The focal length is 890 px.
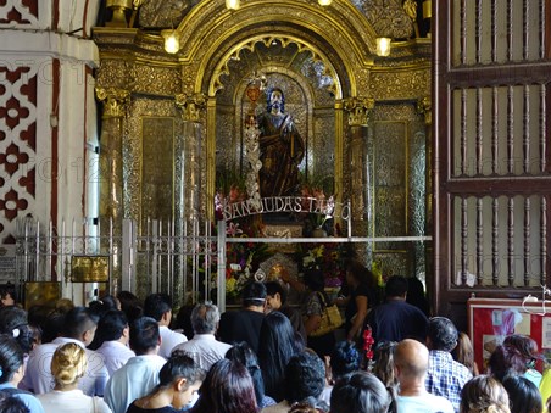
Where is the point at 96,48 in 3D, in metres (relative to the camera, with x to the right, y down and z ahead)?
(-2.45, -2.18, 12.30)

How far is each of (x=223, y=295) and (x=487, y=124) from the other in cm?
405

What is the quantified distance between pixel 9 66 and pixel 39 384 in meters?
6.90

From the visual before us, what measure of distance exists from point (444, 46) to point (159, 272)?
609 centimetres

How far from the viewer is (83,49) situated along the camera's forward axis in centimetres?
1192

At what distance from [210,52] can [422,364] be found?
9.75 metres

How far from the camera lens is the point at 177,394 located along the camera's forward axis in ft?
13.5

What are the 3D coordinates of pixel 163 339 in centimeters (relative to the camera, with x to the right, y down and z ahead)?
(-77, 92, 619)

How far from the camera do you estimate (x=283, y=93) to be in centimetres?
1416

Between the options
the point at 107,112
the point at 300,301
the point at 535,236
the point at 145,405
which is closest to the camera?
the point at 145,405

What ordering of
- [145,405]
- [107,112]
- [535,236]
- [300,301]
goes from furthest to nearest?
[107,112]
[300,301]
[535,236]
[145,405]

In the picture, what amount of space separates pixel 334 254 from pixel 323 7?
3.60 m

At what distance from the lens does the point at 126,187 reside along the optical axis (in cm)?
1289

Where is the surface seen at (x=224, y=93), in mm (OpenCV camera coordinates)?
(-798, -1789, 14065)

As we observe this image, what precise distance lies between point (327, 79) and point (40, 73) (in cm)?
461

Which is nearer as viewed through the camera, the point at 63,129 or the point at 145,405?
the point at 145,405

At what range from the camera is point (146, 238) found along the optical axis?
9.98 meters

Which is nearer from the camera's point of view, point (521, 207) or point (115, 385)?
point (115, 385)

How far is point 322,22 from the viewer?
1311 centimetres

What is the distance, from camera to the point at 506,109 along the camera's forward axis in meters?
7.25

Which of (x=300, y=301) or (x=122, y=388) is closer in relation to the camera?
(x=122, y=388)

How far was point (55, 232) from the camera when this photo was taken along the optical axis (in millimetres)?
11266

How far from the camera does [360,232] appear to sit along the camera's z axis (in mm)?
12891
